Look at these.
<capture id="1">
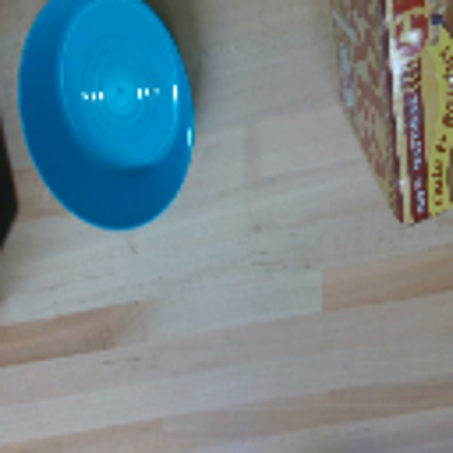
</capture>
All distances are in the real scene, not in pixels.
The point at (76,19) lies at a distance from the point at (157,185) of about 12 cm.
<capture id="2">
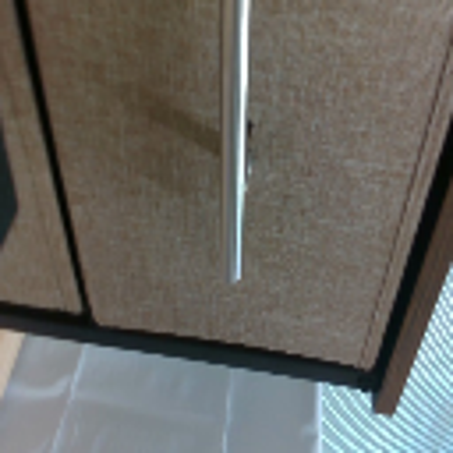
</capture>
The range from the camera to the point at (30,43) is 22 cm.
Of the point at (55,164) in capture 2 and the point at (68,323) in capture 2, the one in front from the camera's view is the point at (55,164) in capture 2.
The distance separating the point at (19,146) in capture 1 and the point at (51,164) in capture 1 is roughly 5 cm.
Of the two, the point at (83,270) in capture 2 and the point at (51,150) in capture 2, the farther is the point at (83,270) in capture 2.
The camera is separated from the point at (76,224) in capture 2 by 27 cm.
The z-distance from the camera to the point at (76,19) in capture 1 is 36 cm.
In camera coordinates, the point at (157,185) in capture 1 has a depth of 37 cm.
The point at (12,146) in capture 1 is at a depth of 40 cm.
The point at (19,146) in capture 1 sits 40 cm from the camera.
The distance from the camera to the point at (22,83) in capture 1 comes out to 35 cm.
